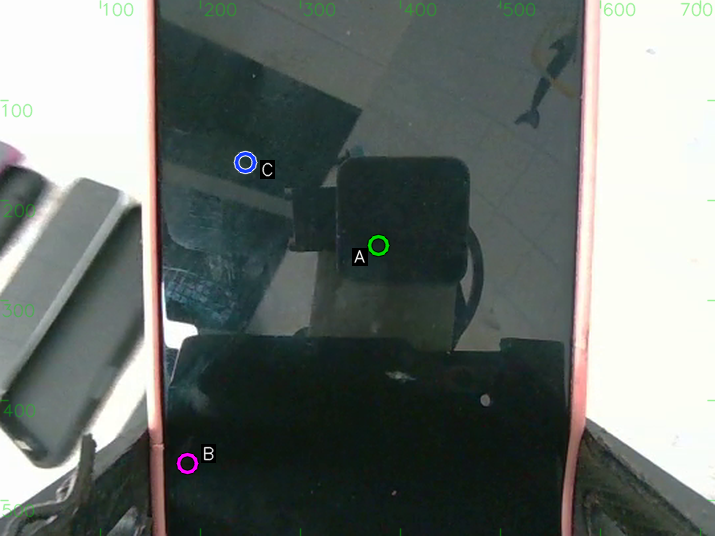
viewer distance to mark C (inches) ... 3.2
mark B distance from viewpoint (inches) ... 3.3
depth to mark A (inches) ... 3.2
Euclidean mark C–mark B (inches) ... 2.0
